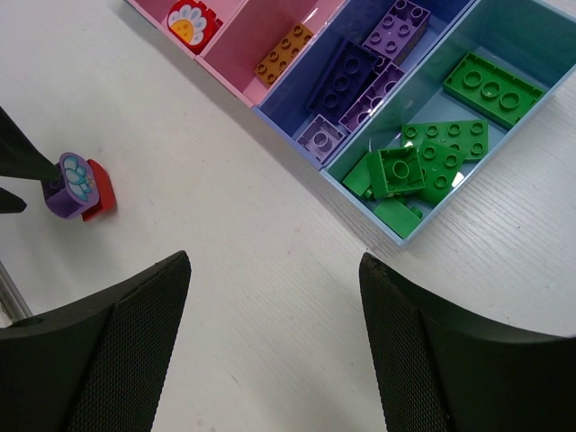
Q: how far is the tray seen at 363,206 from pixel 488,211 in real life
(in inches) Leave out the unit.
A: 4.5
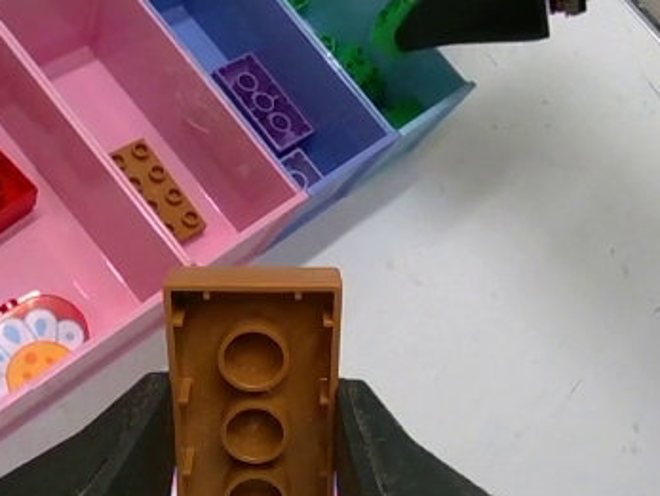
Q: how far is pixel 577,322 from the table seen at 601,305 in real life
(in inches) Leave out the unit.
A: 1.2
